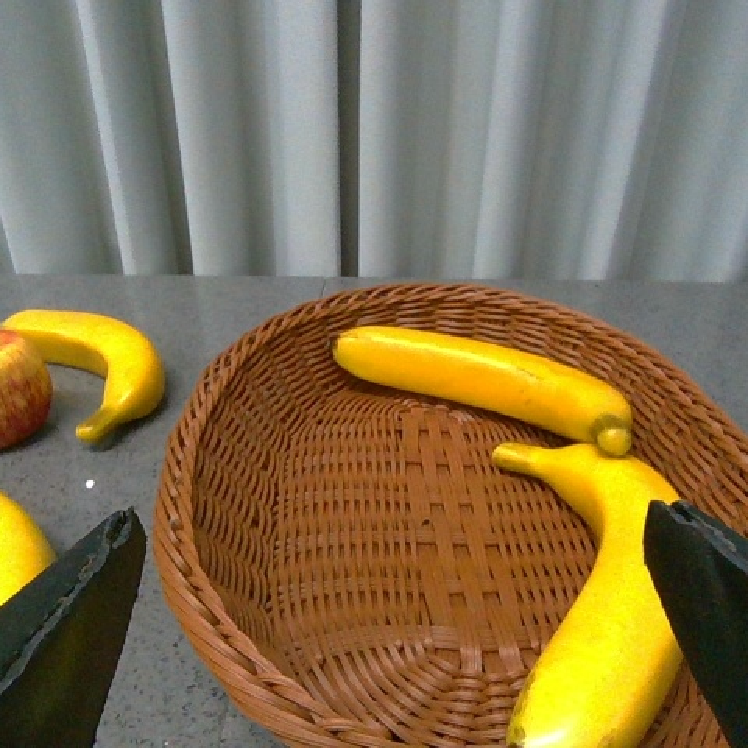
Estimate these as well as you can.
Poking the curved banana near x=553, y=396 so it moves toward the image's vertical centre line: left or right side?

right

To centre the curved banana in the frame, would a left or right pan of the camera help?

right

